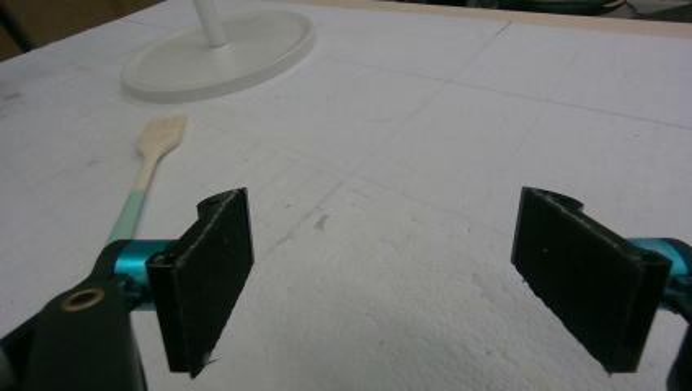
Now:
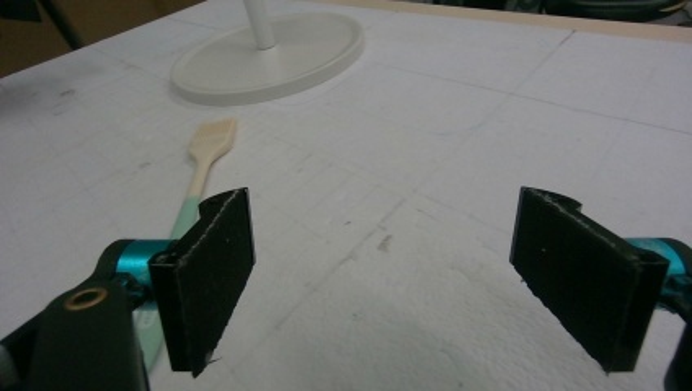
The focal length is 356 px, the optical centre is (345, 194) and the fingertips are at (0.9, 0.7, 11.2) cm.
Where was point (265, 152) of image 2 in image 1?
[213, 145]
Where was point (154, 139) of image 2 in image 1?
[102, 137]
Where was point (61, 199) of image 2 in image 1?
[2, 201]
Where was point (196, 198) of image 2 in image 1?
[143, 191]
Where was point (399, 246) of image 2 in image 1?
[334, 224]
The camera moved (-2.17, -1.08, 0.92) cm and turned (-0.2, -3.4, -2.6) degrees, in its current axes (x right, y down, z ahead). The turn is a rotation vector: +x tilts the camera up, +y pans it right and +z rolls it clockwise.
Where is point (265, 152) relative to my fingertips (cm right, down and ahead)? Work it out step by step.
Match in image 1: (213, 145)
Lens distortion: small
Corrected for the turn = (213, 145) rotated by (0.2, 3.4, 2.6) degrees = (239, 139)
Parallax in x = 239 - 265 = -26 px
Pixels from centre = 239 - 345 = -106 px
Depth = (focal length * move right - pixels from centre * move ahead) / parallax = (356 * (-2.17) - (-106) * 0.92) / (-26) = (-772.52 - (-97.52)) / (-26) = -675 / (-26) = 26.0 cm
Right of the camera = (x - centre x) * depth / focal length = (265 - 345) * 26.0 / 356 = -5.8 cm
Down from the camera = (y - centre y) * depth / focal length = (152 - 194) * 26.0 / 356 = -3.1 cm
From the fingertips = (right, down, depth) - fingertips = (-5.8, -3.1, 26.0) - (0.9, 0.7, 11.2) = (-6.7, -3.8, 14.8) cm
Is that point where the fingertips would close? no
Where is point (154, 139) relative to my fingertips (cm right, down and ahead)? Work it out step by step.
Match in image 1: (102, 137)
Lens distortion: small
Corrected for the turn = (102, 137) rotated by (0.2, 3.4, 2.6) degrees = (134, 128)
Parallax in x = 134 - 154 = -20 px
Pixels from centre = 134 - 345 = -211 px
Depth = (focal length * move right - pixels from centre * move ahead) / parallax = (356 * (-2.17) - (-211) * 0.92) / (-20) = (-772.52 - (-194.12)) / (-20) = -578.4 / (-20) = 28.9 cm
Right of the camera ≈ -15.6 cm
Down from the camera ≈ -4.6 cm
From the fingertips = (right, down, depth) - fingertips = (-15.6, -4.6, 28.9) - (0.9, 0.7, 11.2) = (-16.5, -5.3, 17.7) cm
Is that point where the fingertips would close? no
